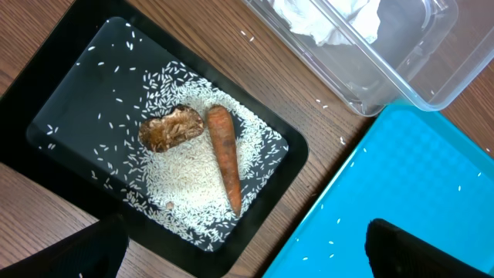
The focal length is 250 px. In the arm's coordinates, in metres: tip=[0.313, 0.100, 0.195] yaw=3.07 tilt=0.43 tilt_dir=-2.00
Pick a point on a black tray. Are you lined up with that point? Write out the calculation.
Black tray: pixel (85, 100)
Going straight down, the gripper lands at: (220, 162)
Error right in the picture: about -0.143 m
Error up in the picture: about 0.065 m
Picture right, in the arm's axes = (cos(yaw), sin(yaw)) = (cos(3.07), sin(3.07)) = (-0.997, 0.072)
Picture up, in the arm's axes = (-sin(yaw), cos(yaw)) = (-0.072, -0.997)
Move = error right * picture right + error up * picture up = -0.143 * (-0.997, 0.072) + 0.065 * (-0.072, -0.997) = (0.138, -0.075) m
Goal = tip + move = (0.313, 0.100) + (0.138, -0.075) = (0.451, 0.025) m
Length of the move = sqrt(0.138^2 + (-0.075)^2) = 0.157 m
Lined up (within 0.02 m)? 0.157 >= 0.02, so no
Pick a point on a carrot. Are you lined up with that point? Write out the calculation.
Carrot: pixel (224, 157)
Going straight down, the gripper lands at: (220, 162)
Error right in the picture: about 0.004 m
Error up in the picture: about 0.004 m
Picture right, in the arm's axes = (cos(yaw), sin(yaw)) = (cos(3.07), sin(3.07)) = (-0.997, 0.072)
Picture up, in the arm's axes = (-sin(yaw), cos(yaw)) = (-0.072, -0.997)
Move = error right * picture right + error up * picture up = 0.004 * (-0.997, 0.072) + 0.004 * (-0.072, -0.997) = (-0.004, -0.004) m
Goal = tip + move = (0.313, 0.100) + (-0.004, -0.004) = (0.309, 0.096) m
Length of the move = sqrt((-0.004)^2 + (-0.004)^2) = 0.006 m
Lined up (within 0.02 m)? 0.006 < 0.02, so yes
